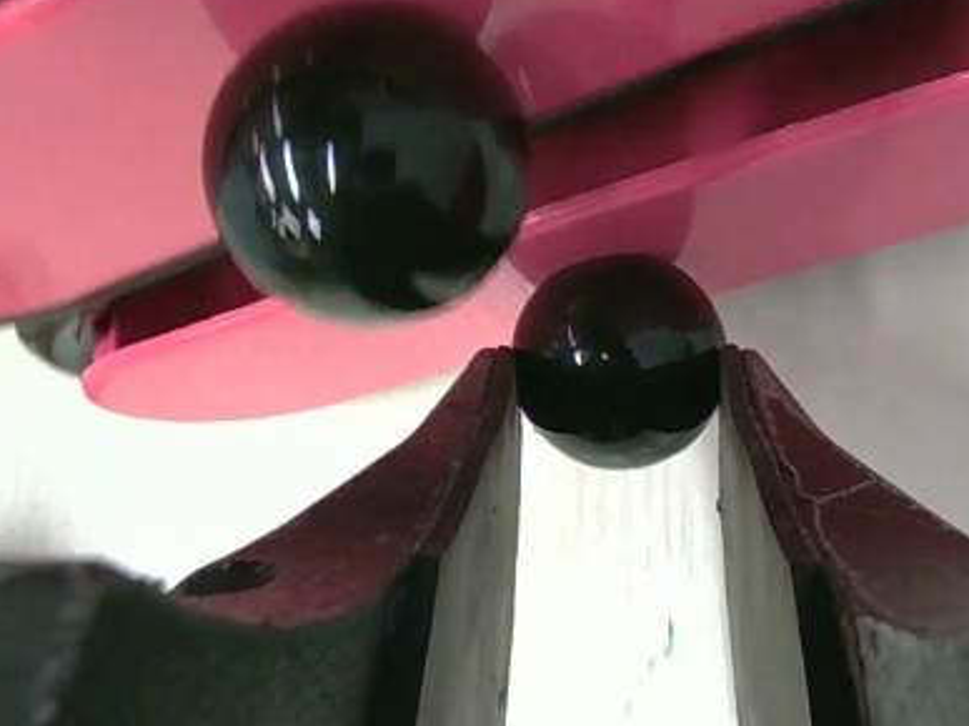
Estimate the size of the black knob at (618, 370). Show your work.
True span: about 2.6 cm
Edge pixels: (618, 256), (618, 466)
Span in the image = 466 - 256 = 210 px
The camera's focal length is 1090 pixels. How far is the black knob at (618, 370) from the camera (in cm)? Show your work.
Depth = focal length * true span / span in the image = 1090 * 2.6 / 210 = 13.5 cm
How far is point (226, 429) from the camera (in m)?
0.22
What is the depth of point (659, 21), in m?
0.11
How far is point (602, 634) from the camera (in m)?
0.18
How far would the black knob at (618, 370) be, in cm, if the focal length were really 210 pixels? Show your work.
Depth = focal length * true span / span in the image = 210 * 2.6 / 210 = 2.6 cm
